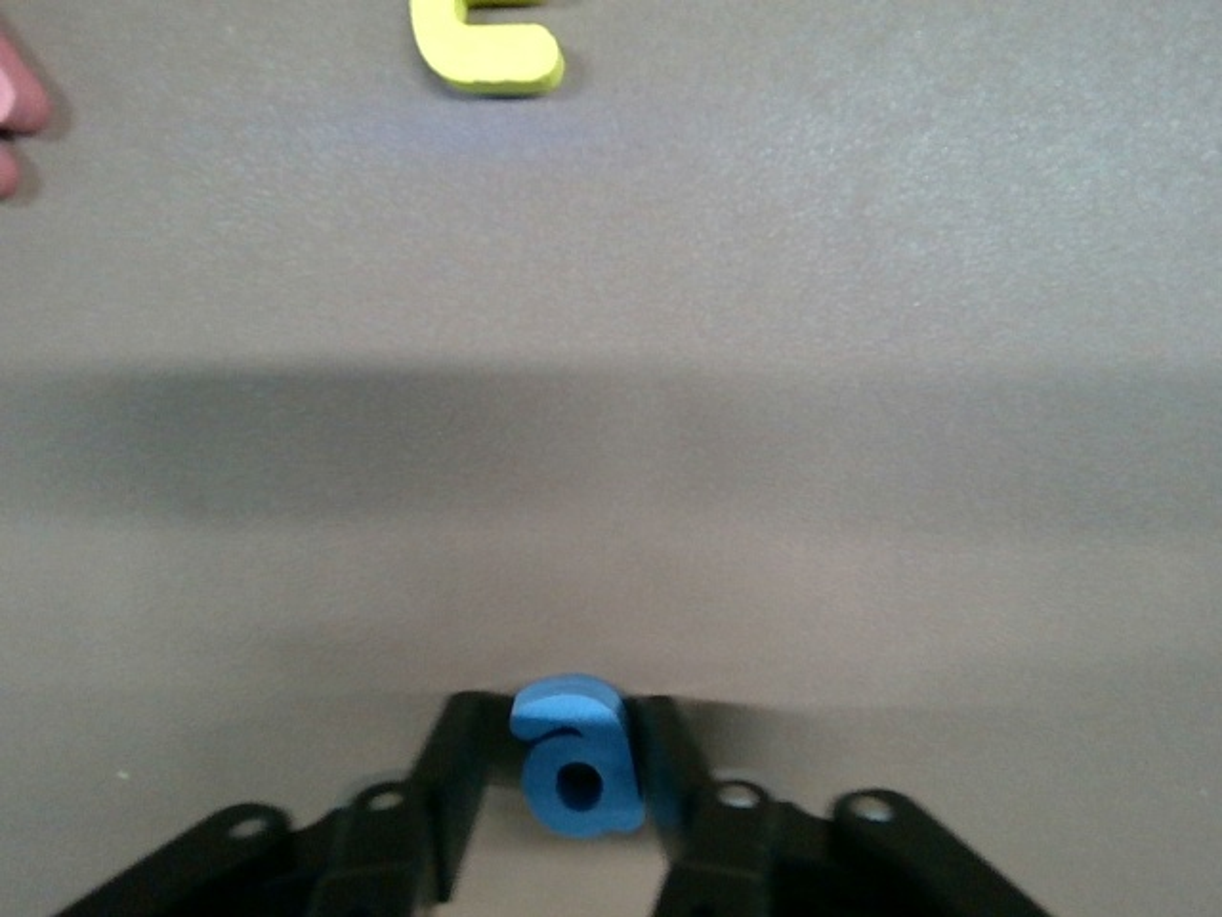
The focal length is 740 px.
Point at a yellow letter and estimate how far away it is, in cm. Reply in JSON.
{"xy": [485, 48], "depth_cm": 12.2}
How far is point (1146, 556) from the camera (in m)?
0.141
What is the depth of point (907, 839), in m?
0.103
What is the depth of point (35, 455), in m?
0.149
